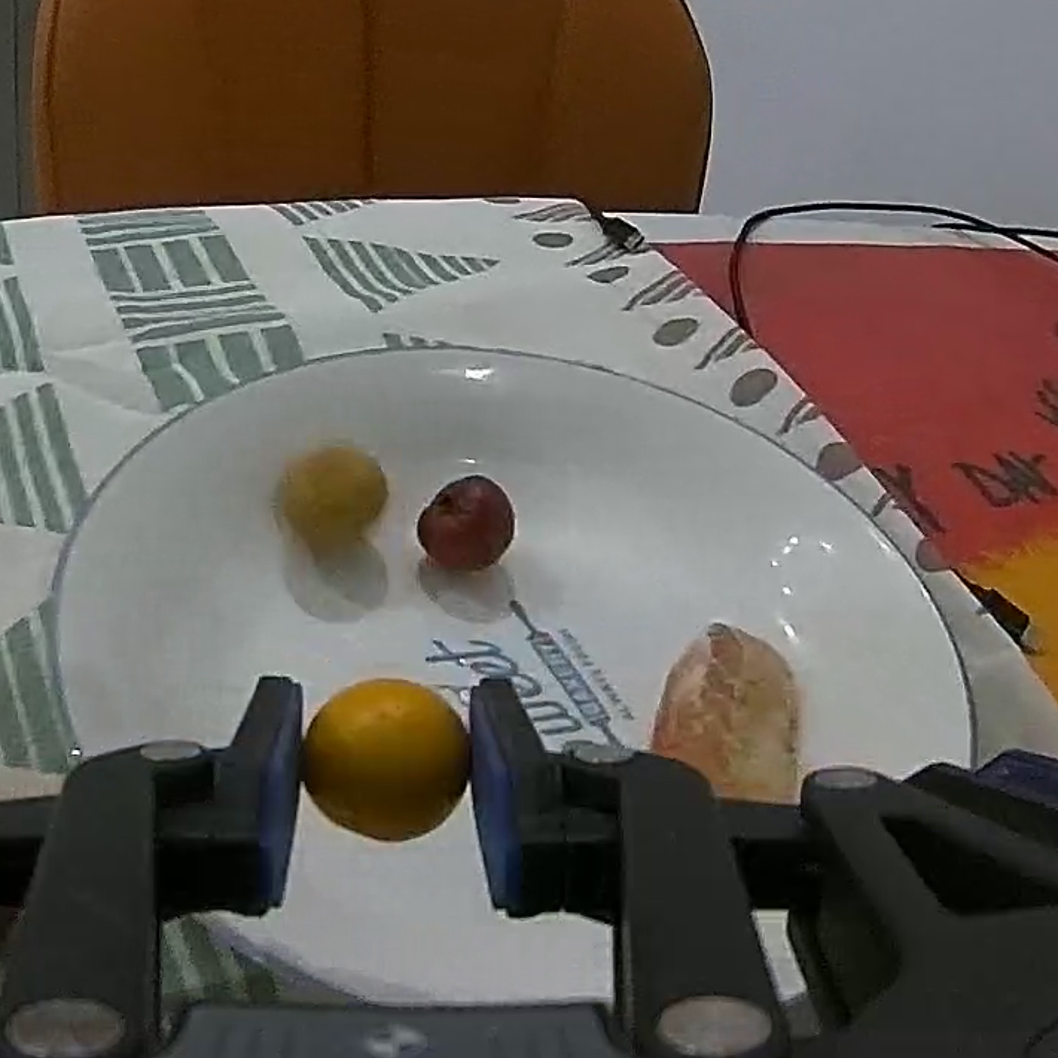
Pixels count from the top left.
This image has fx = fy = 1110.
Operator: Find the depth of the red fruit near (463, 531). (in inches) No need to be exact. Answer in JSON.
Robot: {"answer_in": 11}
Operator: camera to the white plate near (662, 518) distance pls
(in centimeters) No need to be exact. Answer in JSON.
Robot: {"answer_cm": 30}
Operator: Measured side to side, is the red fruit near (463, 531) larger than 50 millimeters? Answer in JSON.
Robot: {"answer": false}
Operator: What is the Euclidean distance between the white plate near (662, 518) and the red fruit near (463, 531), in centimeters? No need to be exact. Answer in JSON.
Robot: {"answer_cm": 6}
